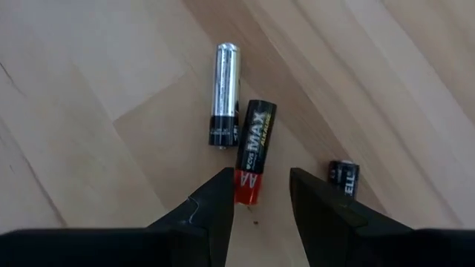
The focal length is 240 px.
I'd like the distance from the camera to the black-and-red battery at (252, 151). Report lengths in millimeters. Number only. 114
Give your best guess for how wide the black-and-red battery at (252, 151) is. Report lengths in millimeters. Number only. 14
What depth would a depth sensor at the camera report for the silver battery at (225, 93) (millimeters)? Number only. 116
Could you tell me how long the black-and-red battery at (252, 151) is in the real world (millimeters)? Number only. 50
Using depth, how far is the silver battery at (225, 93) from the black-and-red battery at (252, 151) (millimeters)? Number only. 31
